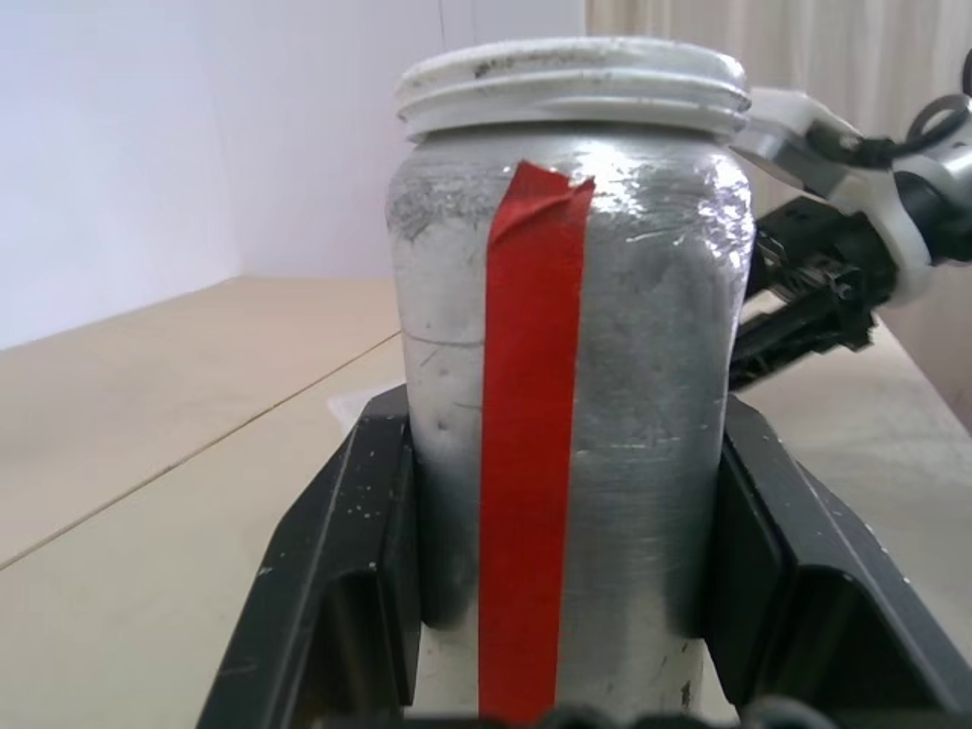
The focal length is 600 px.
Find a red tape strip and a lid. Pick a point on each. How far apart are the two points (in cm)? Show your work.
Red tape strip: pixel (535, 257), depth ≈ 5.9 cm
Lid: pixel (552, 79), depth ≈ 5.7 cm
Difference across the image ≈ 1.7 cm
Depth difference = 5.9 - 5.7 = 0.2 cm
Distance = sqrt(difference across the image^2 + depth difference^2) = sqrt(1.7^2 + 0.2^2) = 1.7 cm
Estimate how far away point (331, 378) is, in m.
0.436
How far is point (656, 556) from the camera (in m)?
0.066
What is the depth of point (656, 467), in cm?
6.3
